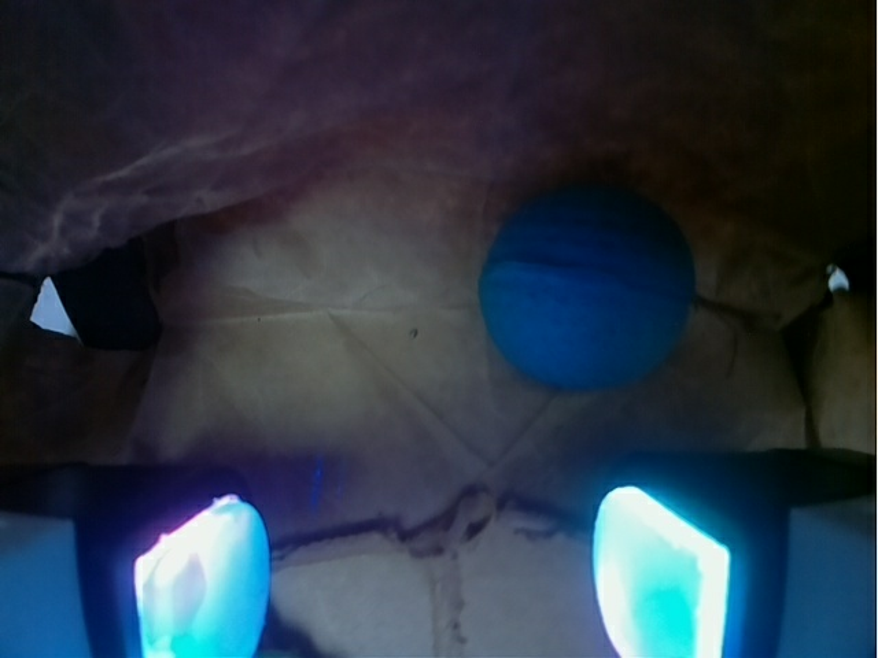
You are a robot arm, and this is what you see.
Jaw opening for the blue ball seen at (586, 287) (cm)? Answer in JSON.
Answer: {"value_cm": 3.8}
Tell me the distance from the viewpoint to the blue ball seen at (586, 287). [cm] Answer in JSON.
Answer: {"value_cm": 7.8}
